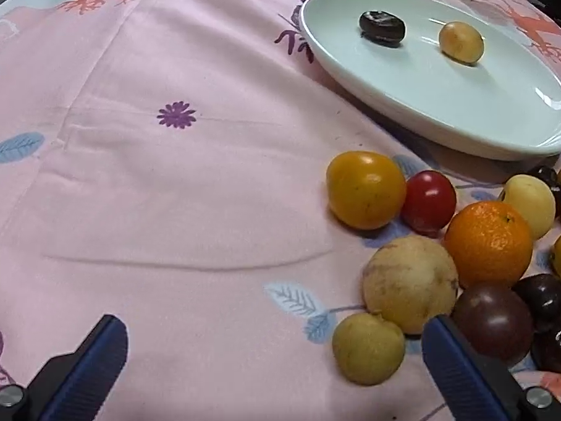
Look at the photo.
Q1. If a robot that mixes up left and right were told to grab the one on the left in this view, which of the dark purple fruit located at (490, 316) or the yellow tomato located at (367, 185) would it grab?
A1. The dark purple fruit

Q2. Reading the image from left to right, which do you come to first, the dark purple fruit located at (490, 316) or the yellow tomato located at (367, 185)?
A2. The yellow tomato

